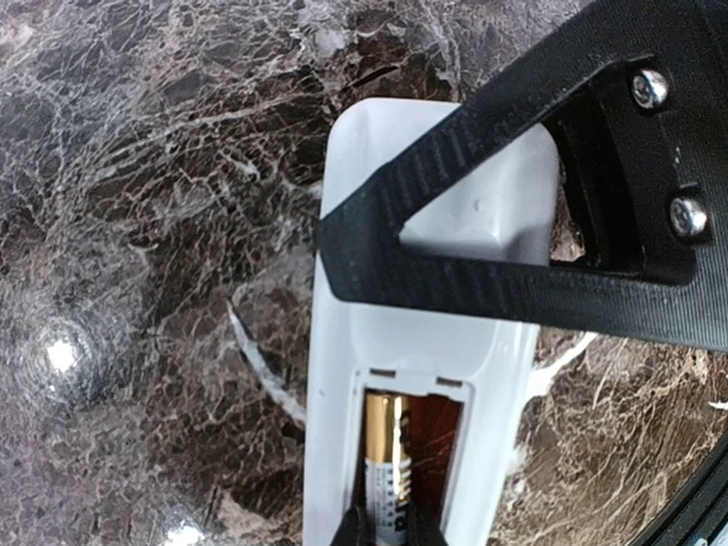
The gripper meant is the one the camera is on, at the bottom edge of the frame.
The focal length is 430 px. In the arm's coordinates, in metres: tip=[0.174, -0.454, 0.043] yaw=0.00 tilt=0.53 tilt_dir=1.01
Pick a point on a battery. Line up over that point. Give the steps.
Battery: pixel (386, 477)
Spot straight below the gripper: (388, 523)
Gap right in the picture ≈ -0.003 m
Gap up in the picture ≈ 0.016 m
Picture right, in the arm's axes = (cos(yaw), sin(yaw)) = (cos(0.00), sin(0.00)) = (1.000, 0.000)
Picture up, in the arm's axes = (-sin(yaw), cos(yaw)) = (0.000, 1.000)
Move = gap right × picture right + gap up × picture up = -0.003 × (1.000, 0.000) + 0.016 × (0.000, 1.000) = (-0.003, 0.016) m
Target = tip + move = (0.174, -0.454) + (-0.003, 0.016) = (0.171, -0.438) m
Distance to move = √((-0.003)² + 0.016²) = 0.016 m
Lined up before the move (within 0.02 m)? 0.016 < 0.02, so yes
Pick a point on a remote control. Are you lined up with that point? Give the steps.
Remote control: pixel (421, 342)
Spot straight below the gripper: (388, 523)
Gap right in the picture ≈ 0.003 m
Gap up in the picture ≈ 0.045 m
Picture right, in the arm's axes = (cos(yaw), sin(yaw)) = (cos(0.00), sin(0.00)) = (1.000, 0.000)
Picture up, in the arm's axes = (-sin(yaw), cos(yaw)) = (0.000, 1.000)
Move = gap right × picture right + gap up × picture up = 0.003 × (1.000, 0.000) + 0.045 × (0.000, 1.000) = (0.003, 0.045) m
Target = tip + move = (0.174, -0.454) + (0.003, 0.045) = (0.177, -0.409) m
Distance to move = √(0.003² + 0.045²) = 0.045 m
Lined up (within 0.02 m)? 0.045 ≥ 0.02, so no
